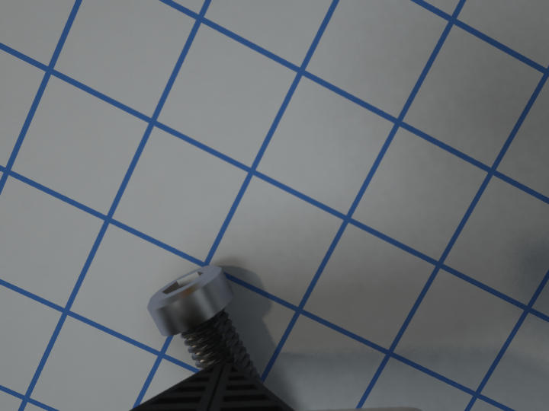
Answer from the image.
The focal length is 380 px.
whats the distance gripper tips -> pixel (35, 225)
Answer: About 9.8 centimetres.
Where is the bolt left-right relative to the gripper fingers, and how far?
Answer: Left: 0.9 centimetres.
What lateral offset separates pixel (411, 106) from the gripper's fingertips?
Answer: Right: 7.4 centimetres.
